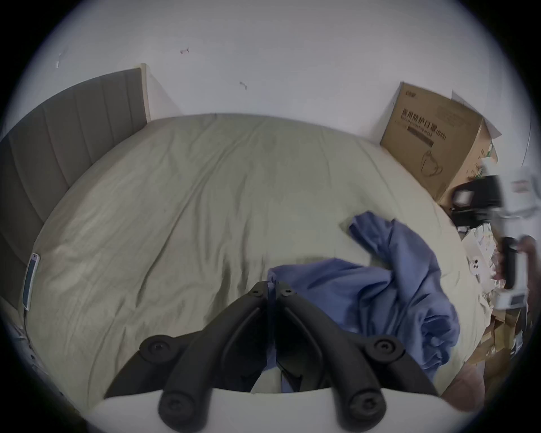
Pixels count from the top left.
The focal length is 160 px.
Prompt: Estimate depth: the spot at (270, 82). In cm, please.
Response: 63.5 centimeters.

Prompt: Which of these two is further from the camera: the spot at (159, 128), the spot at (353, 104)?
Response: The spot at (353, 104).

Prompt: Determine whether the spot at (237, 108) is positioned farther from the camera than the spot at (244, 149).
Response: Yes.

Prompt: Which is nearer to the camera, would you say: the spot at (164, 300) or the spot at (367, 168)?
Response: The spot at (164, 300).

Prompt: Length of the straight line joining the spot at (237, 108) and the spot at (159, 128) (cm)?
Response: 42.2 centimeters.

